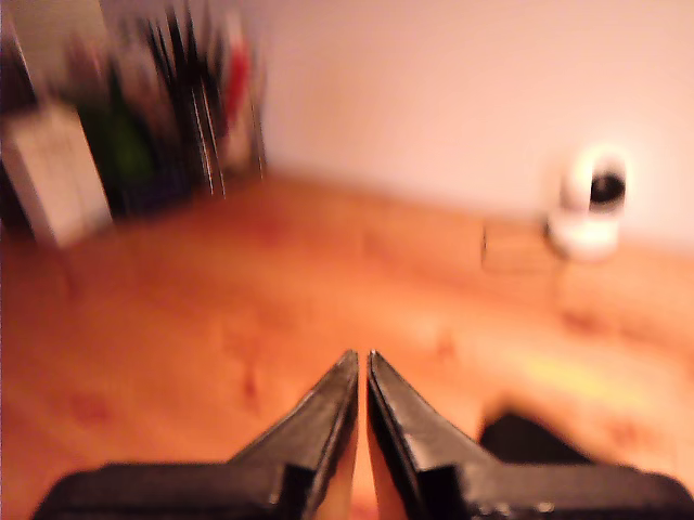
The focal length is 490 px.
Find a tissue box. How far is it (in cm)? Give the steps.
Position in the image: (47, 156)
Endpoints: (31, 113), (75, 240)
Span in the image = √((75 - 31)² + (240 - 113)²) = 134 px
Physical span ≈ 18.1 cm
Depth = focal length × physical span / span in the image = 490 × 18.1 / 134 = 66.2 cm
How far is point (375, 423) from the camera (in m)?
0.105
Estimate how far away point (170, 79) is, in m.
0.788
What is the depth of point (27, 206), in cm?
69.2
